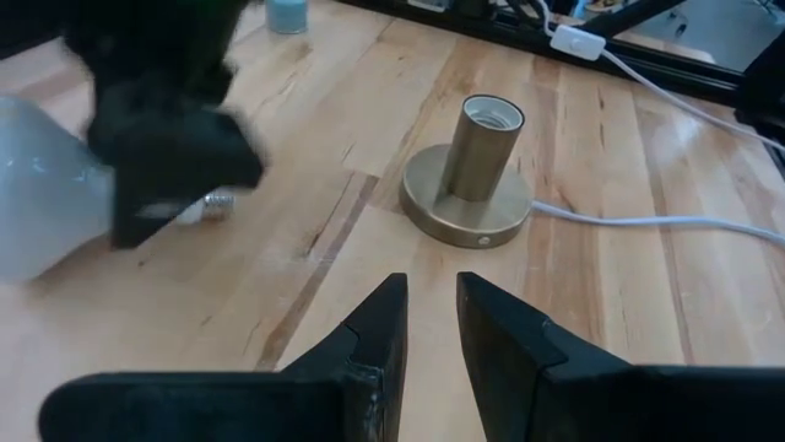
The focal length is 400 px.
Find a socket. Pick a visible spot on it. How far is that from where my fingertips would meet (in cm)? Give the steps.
Where the fingertips would meet: pixel (432, 294), depth ~ 11.0 cm
Socket: pixel (472, 172), depth ~ 26.3 cm
Ahead = object depth - fingertip depth = 26.3 - 11.0 = 15.3 cm
Right of the fingertips ~ 4.1 cm
Down from the fingertips ~ -5.3 cm
Straight-line distance = sqrt(ahead**2 + right**2 + down**2) = sqrt(15.3**2 + 4.1**2 + (-5.3)**2) = 16.7 cm
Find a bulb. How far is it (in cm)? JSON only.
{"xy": [44, 201], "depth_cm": 18.5}
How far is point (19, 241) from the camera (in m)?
0.18
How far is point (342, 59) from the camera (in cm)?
43.1
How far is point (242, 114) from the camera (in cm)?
34.1
